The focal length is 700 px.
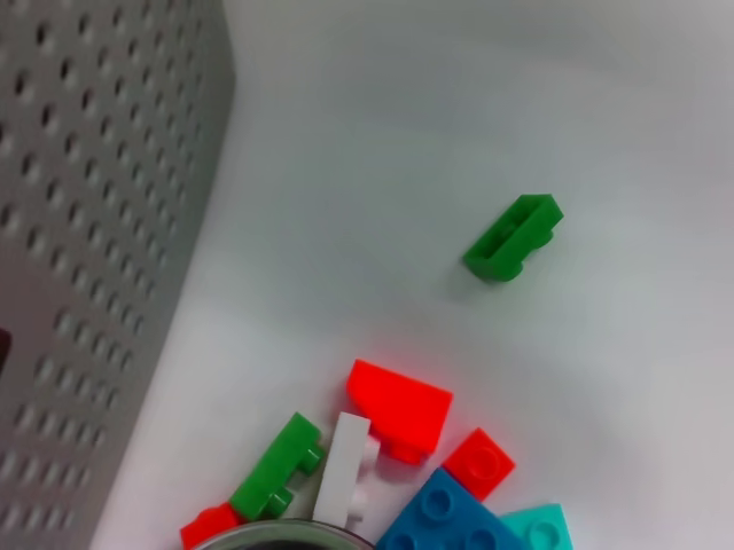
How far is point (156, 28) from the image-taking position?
169mm

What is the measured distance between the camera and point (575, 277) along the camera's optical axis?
23.1 centimetres

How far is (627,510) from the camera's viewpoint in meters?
0.209

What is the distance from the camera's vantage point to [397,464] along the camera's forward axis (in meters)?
0.213

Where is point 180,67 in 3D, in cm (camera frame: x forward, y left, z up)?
(18.8, 4.8, 5.7)

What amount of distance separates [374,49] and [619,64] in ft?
0.293

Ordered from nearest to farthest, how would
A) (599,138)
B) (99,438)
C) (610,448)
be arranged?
(99,438) → (610,448) → (599,138)

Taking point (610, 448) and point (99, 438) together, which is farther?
point (610, 448)

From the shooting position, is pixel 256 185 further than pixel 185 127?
Yes

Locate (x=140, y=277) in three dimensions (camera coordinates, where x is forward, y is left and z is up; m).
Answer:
(0.187, 0.058, 0.001)

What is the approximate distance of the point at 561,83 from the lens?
254 mm

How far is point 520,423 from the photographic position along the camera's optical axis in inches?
8.54

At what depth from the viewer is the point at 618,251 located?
0.767ft

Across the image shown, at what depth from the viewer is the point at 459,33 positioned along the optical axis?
26.1cm

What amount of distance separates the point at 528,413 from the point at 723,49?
0.507 feet

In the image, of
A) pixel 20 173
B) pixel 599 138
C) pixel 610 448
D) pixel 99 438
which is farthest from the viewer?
pixel 599 138

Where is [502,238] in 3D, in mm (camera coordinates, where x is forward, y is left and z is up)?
(228, -47, 13)

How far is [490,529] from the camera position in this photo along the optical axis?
18.9 centimetres

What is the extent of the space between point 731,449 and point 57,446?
0.190m

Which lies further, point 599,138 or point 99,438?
point 599,138

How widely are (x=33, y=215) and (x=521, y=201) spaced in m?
0.153

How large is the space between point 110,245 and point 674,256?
0.578ft

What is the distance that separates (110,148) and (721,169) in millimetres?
200
